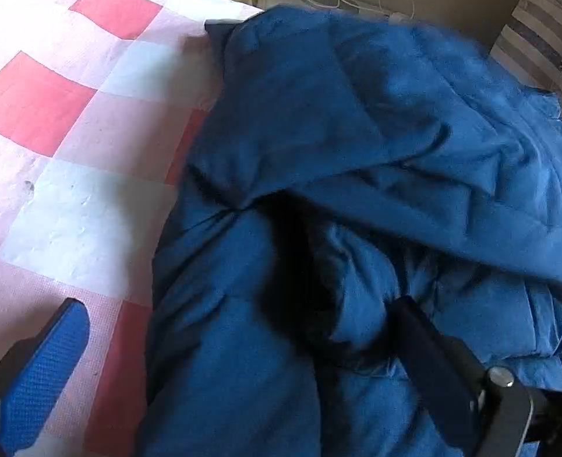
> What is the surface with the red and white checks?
It looks like a checked cloth or sheet spread out flat.
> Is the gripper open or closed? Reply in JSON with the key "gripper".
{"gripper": "open"}
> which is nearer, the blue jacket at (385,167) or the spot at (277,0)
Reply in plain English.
It's the blue jacket at (385,167).
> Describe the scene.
A dark blue, padded-looking piece of fabric, perhaps a jacket, lies folded on a red and white checked surface. Parts of a gripper show at the lower left and lower right, and some striped material is visible in the top right corner.
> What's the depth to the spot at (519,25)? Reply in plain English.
That's 61.3 cm.
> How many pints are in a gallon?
There are 8 pints in a gallon.
